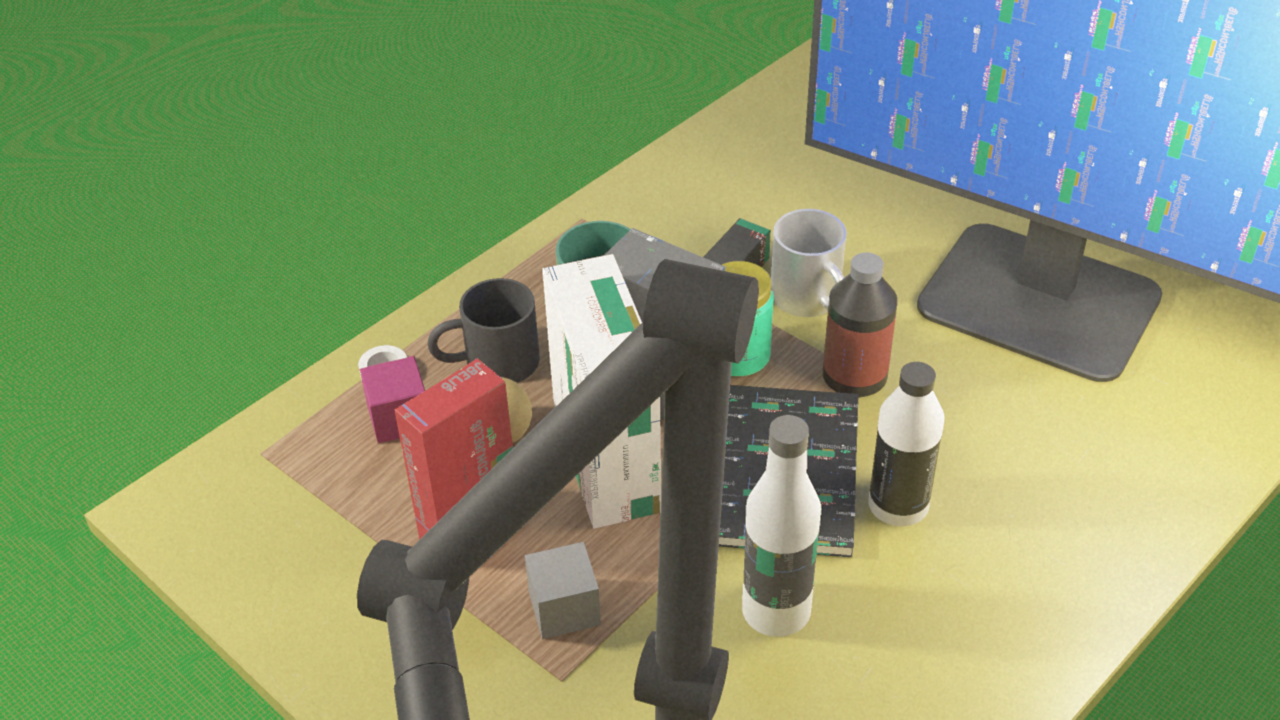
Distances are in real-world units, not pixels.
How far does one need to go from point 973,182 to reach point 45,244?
2204 millimetres

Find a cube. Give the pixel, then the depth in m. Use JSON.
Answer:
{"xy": [390, 393], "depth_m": 1.482}

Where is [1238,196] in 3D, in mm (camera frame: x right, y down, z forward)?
(547, -149, 1427)

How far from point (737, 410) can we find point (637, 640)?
273 mm

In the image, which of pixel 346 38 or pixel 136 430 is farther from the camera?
pixel 346 38

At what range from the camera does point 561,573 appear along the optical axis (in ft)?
4.36

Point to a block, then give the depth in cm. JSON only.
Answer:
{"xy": [563, 590], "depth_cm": 131.6}

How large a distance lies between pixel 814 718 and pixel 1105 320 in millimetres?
568

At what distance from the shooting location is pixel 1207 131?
140.2cm

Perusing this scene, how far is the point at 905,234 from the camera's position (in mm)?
1718

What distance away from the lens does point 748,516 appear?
4.148ft

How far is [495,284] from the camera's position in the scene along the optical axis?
1562 millimetres

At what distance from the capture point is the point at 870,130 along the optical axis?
5.267ft

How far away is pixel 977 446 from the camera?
1.50 m

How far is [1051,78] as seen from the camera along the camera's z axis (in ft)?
4.77

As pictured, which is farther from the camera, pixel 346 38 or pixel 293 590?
pixel 346 38

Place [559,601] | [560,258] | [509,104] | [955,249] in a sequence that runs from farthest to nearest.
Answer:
1. [509,104]
2. [955,249]
3. [560,258]
4. [559,601]

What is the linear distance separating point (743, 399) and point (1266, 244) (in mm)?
506

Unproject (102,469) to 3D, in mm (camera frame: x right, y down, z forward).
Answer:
(-937, 191, 2720)
